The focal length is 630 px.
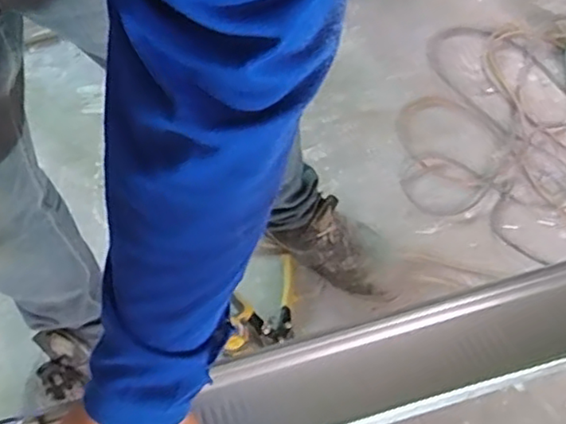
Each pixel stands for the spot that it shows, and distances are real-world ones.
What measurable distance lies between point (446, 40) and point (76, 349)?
105.7 cm

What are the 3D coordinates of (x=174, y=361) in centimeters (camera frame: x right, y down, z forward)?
(-6.5, 8.7, 36.9)

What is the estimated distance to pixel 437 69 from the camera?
140.2 centimetres

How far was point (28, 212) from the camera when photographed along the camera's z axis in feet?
2.147

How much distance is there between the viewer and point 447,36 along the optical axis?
57.71 inches

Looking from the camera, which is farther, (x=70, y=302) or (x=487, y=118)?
(x=487, y=118)

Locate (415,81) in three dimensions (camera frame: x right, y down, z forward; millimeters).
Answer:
(279, -285, 1390)

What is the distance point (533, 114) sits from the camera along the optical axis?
4.450 feet

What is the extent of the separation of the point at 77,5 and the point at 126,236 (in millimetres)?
263

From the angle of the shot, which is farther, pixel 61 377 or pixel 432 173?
pixel 432 173

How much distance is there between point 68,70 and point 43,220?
2.457ft

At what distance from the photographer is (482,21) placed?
149.4 cm

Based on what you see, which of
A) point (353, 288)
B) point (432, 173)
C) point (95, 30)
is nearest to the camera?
point (95, 30)

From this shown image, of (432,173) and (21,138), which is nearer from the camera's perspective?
(21,138)

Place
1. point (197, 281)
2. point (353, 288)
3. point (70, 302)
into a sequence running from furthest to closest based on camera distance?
1. point (353, 288)
2. point (70, 302)
3. point (197, 281)

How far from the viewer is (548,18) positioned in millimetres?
1465

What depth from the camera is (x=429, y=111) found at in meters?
1.347

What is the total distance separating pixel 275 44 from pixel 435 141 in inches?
43.73

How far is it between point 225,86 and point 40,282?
0.622 m

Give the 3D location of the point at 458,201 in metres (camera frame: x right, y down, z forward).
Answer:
(0.320, -0.023, 1.230)

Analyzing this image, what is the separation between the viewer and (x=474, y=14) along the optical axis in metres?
1.515

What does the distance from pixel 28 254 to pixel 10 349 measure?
1.017 ft

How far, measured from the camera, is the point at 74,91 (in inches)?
51.58
